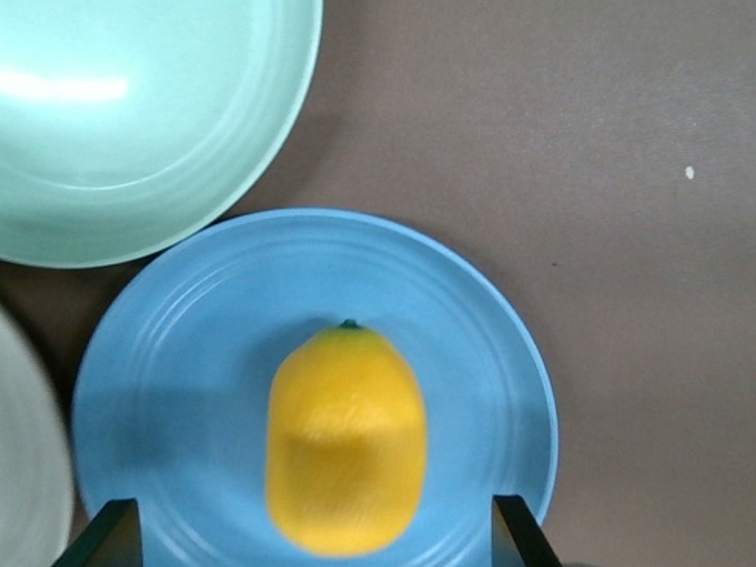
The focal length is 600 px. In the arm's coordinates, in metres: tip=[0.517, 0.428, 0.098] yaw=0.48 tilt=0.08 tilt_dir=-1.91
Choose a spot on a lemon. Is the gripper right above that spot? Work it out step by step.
Lemon: pixel (348, 440)
Spot straight below the gripper: (330, 441)
Error right in the image ≈ 0.006 m
Error up in the image ≈ 0.000 m
Image right, in the arm's axes = (cos(yaw), sin(yaw)) = (cos(0.48), sin(0.48)) = (0.887, 0.462)
Image up, in the arm's axes = (-sin(yaw), cos(yaw)) = (-0.462, 0.887)
Move = error right · image right + error up · image up = 0.006 · (0.887, 0.462) + 0.000 · (-0.462, 0.887) = (0.005, 0.003) m
Goal = tip + move = (0.517, 0.428) + (0.005, 0.003) = (0.522, 0.431) m
Length of the move = √(0.005² + 0.003²) = 0.006 m
Lined up (within 0.02 m)? 0.006 < 0.02, so yes
